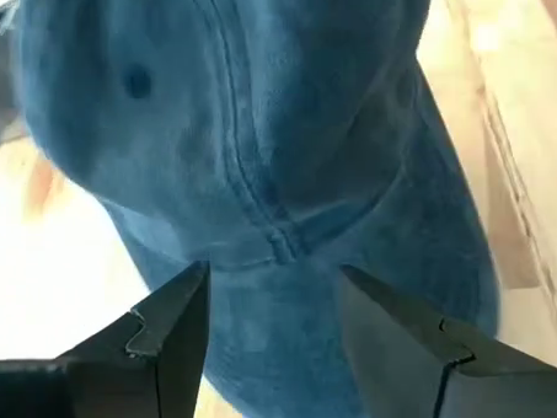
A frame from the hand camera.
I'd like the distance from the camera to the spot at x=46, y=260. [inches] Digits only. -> 11.1
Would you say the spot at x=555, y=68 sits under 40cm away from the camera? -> Yes
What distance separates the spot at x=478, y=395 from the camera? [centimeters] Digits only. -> 5.3
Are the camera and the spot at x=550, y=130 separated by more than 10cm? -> Yes
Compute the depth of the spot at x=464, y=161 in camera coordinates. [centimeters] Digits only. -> 20.8
